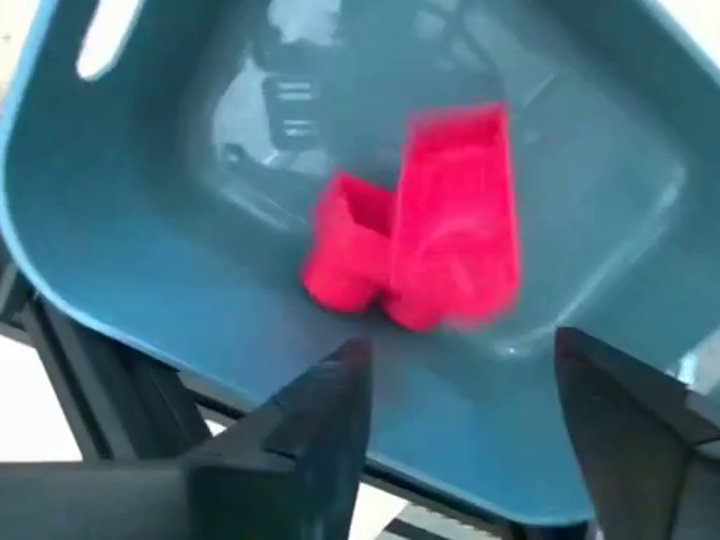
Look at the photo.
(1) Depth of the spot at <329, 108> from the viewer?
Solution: around 18.2 centimetres
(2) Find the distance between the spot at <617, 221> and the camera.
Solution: around 19.9 centimetres
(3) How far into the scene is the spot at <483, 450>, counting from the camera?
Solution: around 17.7 centimetres
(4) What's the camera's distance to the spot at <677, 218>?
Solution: around 18.6 centimetres
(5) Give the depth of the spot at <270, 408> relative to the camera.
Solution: around 7.2 centimetres
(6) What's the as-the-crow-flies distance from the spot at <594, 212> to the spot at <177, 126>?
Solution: around 16.6 centimetres
